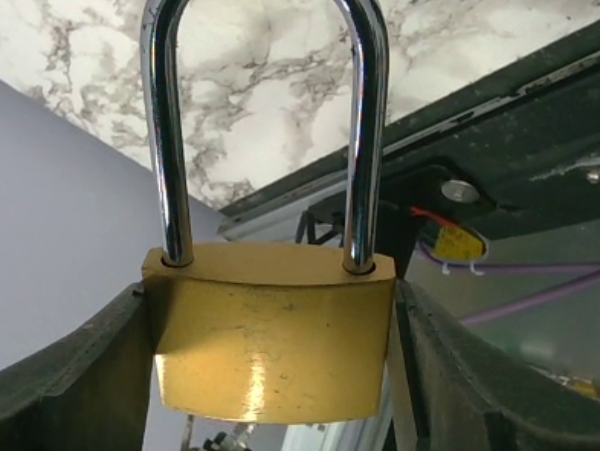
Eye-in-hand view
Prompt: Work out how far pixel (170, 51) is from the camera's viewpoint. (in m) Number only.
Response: 0.12

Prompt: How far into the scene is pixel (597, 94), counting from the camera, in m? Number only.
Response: 0.34

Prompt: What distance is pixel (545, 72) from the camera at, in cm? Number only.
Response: 35

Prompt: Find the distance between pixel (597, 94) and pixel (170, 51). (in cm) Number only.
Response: 30

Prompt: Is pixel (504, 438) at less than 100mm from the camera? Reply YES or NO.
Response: YES

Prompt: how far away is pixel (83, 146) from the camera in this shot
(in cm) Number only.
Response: 70

